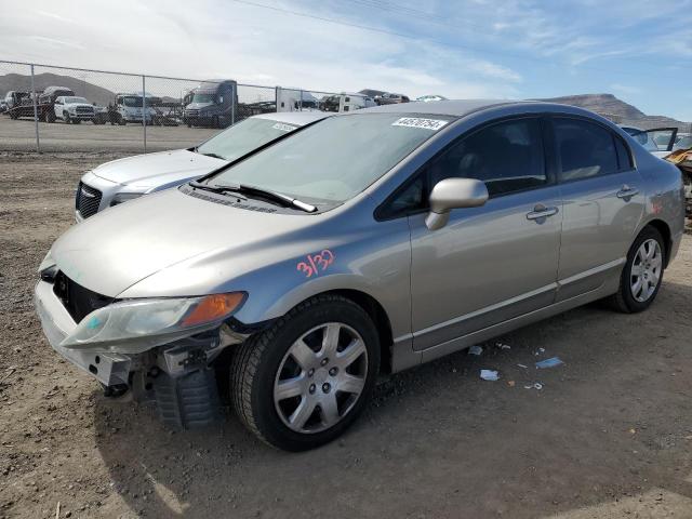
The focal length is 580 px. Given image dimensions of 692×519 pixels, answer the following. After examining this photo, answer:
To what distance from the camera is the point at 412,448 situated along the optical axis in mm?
2934

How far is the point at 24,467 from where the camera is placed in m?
2.70

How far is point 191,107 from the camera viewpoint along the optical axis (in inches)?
921

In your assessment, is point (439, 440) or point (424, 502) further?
point (439, 440)

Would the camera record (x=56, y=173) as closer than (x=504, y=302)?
No

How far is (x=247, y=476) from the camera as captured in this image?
2699 millimetres

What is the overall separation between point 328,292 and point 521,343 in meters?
2.06

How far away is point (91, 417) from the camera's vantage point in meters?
3.13

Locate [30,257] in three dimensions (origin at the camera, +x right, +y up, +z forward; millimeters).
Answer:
(-3125, 16, 5773)

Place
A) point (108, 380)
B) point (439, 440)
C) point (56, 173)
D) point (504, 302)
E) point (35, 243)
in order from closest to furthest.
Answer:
point (108, 380) < point (439, 440) < point (504, 302) < point (35, 243) < point (56, 173)

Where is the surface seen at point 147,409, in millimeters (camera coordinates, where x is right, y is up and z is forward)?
(-1103, -833, 3238)

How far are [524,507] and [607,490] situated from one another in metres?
0.43

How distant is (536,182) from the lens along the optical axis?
3736mm

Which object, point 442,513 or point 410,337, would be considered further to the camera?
point 410,337

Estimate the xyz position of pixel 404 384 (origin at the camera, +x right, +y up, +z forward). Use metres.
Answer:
(0.36, -0.77, 3.59)

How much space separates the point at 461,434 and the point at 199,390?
4.59 feet

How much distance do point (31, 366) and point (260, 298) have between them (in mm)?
1981

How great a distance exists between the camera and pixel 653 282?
4.89 m

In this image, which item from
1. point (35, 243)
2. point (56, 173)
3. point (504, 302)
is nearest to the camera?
point (504, 302)

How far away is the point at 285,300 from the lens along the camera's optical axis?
256cm

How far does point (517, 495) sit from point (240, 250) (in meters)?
1.65

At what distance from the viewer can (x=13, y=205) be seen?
8.27m

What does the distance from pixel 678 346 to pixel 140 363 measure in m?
3.78
